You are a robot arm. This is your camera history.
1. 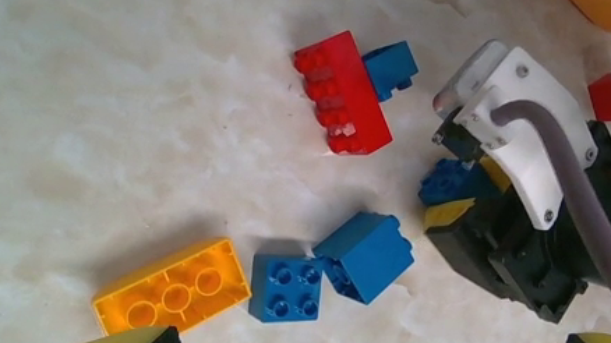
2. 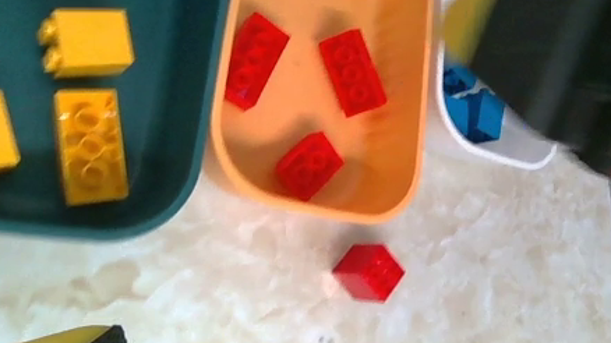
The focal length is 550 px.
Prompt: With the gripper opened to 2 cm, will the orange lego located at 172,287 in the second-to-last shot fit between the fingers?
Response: No

